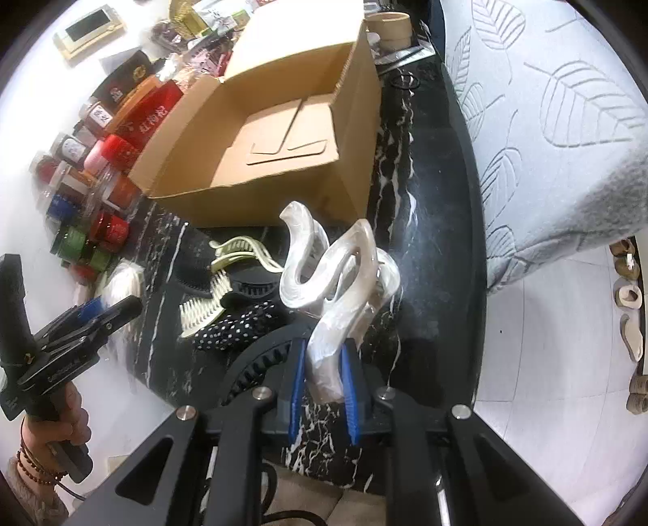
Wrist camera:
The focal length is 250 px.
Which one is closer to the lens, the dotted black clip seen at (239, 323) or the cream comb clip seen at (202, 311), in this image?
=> The dotted black clip sits closer.
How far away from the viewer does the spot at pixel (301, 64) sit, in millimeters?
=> The spot at pixel (301, 64) sits about 259 mm away.
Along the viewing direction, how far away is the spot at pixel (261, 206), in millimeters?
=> Approximately 223 mm.
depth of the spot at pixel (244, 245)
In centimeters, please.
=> It's about 24.8 cm away.
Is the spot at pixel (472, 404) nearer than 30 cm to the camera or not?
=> Yes.
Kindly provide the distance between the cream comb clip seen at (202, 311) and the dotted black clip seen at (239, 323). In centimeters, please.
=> Just about 7.6 cm.
